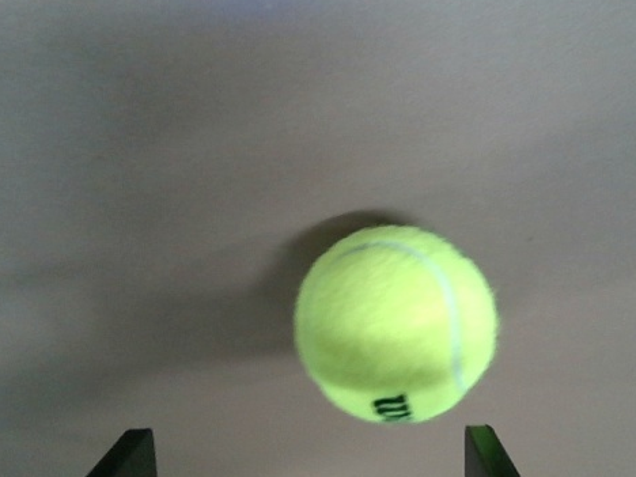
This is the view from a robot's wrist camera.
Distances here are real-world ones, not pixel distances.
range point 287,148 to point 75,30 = 7 centimeters
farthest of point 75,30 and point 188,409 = point 188,409
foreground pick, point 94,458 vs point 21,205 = point 21,205
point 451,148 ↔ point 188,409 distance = 16 centimeters
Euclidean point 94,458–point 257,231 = 14 centimeters
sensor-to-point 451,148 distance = 19 centimeters
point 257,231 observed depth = 20 centimeters
